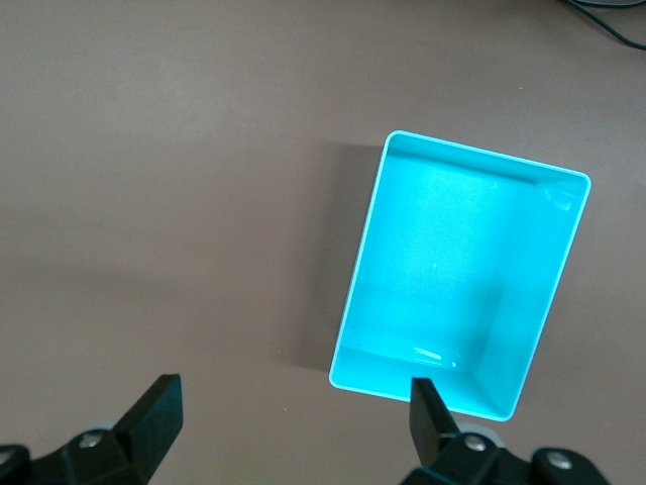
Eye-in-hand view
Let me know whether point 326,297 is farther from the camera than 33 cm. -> yes
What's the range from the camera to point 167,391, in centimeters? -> about 13.5 cm
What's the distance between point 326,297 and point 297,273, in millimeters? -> about 56 mm
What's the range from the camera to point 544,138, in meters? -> about 0.532 m
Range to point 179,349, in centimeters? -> about 59.7 cm
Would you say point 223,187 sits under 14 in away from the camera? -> no
